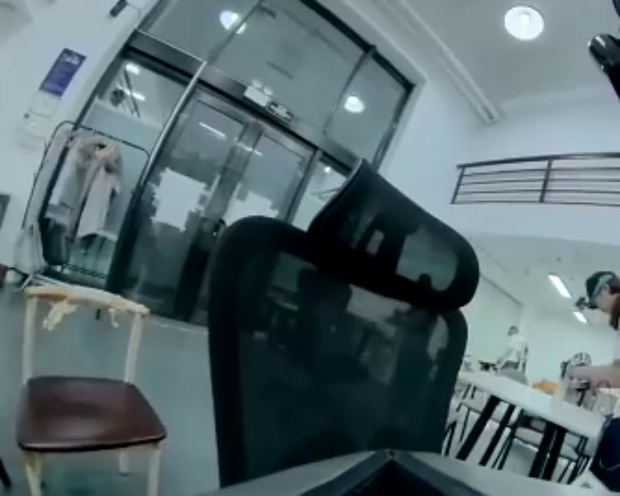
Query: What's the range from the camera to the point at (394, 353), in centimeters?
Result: 42.2 cm
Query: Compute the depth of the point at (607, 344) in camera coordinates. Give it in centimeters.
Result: 388.9 cm
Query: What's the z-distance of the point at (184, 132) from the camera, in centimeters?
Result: 318.4 cm
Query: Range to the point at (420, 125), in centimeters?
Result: 415.3 cm
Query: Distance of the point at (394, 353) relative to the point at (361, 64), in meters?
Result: 4.783 m
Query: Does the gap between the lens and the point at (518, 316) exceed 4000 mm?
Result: yes
